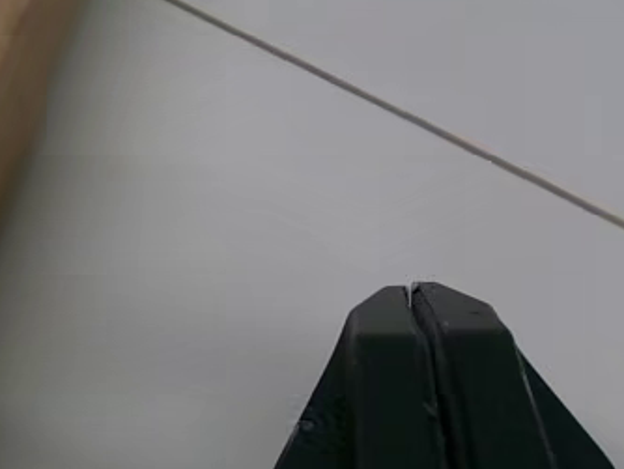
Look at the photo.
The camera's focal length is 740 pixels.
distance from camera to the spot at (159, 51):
14.2 centimetres
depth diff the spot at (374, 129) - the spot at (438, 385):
7.1 centimetres
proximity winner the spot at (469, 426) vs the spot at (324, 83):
the spot at (469, 426)
